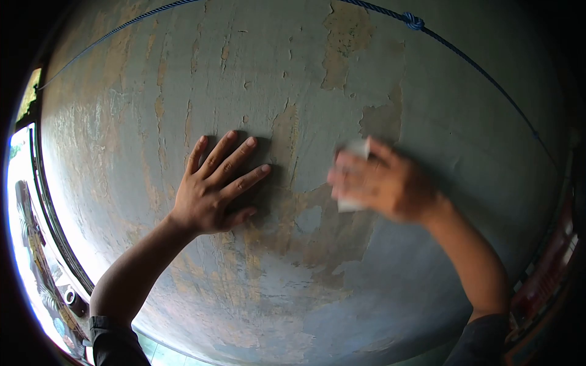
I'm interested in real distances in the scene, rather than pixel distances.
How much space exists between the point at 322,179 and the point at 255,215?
0.391 ft

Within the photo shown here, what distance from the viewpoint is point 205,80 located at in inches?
8.45

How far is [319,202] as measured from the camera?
0.935ft

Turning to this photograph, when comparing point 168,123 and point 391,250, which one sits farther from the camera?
point 391,250

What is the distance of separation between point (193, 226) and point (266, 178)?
134 millimetres

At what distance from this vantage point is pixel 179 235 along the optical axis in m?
0.242

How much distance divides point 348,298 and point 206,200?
38.7 centimetres

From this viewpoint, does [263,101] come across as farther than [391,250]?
No

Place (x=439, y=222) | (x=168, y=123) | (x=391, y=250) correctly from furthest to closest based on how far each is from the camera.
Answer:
(x=391, y=250) → (x=168, y=123) → (x=439, y=222)

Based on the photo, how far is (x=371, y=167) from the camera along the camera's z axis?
0.236 meters

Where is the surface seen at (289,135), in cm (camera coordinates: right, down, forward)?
(-0.5, -6.4, 24.7)

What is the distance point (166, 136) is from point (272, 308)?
0.447m

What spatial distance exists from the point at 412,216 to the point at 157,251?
14.58 inches

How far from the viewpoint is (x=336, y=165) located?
257 millimetres

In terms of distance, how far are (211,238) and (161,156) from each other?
173 mm

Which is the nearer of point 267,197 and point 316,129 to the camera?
point 316,129

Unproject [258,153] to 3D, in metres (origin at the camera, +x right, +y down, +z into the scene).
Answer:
(-0.047, -0.042, 0.257)

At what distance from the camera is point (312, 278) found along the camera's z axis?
0.351 metres

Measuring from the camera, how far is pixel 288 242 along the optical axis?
314mm

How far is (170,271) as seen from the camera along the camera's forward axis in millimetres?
368

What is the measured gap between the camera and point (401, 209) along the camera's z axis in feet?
0.701

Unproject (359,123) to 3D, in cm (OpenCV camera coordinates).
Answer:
(8.9, -8.2, 23.6)

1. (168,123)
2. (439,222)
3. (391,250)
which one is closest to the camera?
(439,222)
